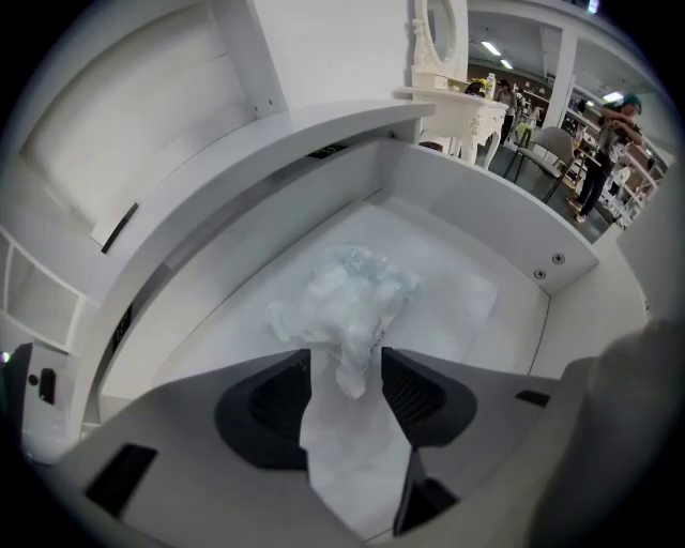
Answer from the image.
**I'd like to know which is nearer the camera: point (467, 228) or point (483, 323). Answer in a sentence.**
When point (467, 228) and point (483, 323) are compared by distance to the camera, the closer is point (483, 323).

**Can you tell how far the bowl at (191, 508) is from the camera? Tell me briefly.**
There isn't a bowl in this view.

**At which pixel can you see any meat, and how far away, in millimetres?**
I can't spot any meat.

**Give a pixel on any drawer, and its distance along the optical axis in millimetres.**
(487, 219), 135 mm

